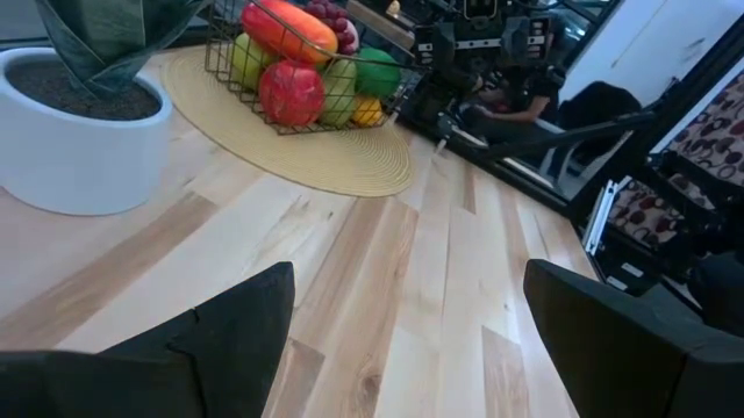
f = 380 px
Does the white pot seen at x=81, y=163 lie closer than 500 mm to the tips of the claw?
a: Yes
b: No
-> a: Yes
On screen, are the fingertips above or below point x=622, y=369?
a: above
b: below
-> a: above
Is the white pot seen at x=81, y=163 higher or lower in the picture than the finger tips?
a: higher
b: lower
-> a: higher
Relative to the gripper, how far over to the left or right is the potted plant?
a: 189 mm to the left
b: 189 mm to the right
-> a: 189 mm to the left
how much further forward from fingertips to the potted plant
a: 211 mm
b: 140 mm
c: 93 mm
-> b: 140 mm
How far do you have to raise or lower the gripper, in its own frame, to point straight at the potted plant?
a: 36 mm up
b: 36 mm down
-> a: 36 mm up
